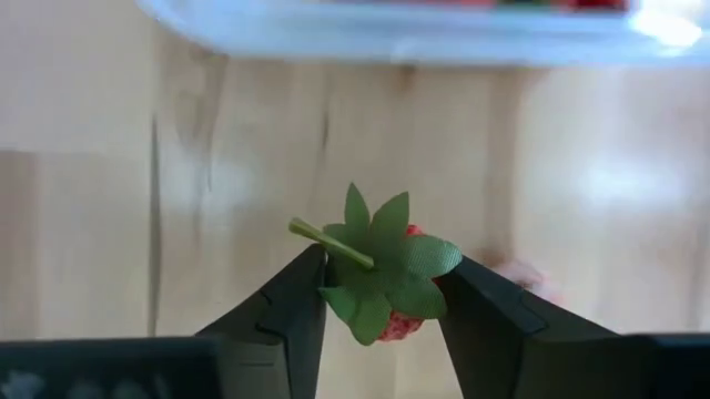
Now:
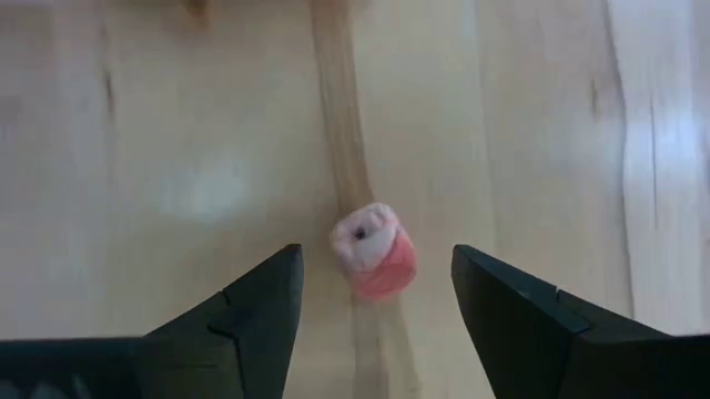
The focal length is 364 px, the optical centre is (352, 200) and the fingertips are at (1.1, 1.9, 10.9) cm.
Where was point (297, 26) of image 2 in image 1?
[482, 94]
